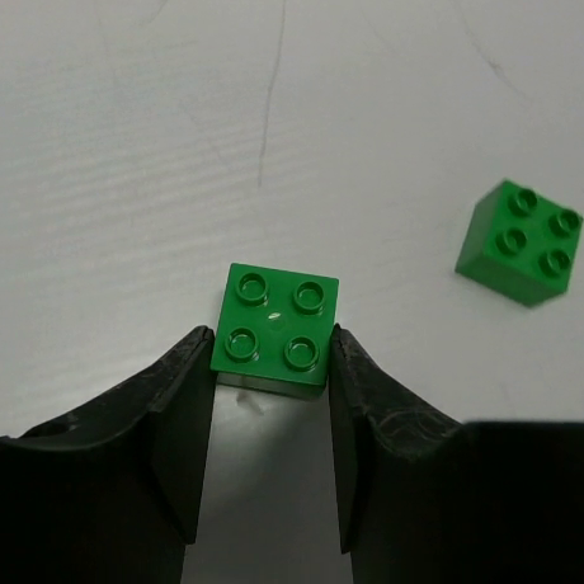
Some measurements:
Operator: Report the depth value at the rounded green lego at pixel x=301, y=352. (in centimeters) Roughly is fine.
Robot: 14 centimeters
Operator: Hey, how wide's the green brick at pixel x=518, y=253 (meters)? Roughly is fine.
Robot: 0.04 meters
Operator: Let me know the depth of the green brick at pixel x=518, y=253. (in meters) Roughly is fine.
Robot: 0.16 meters
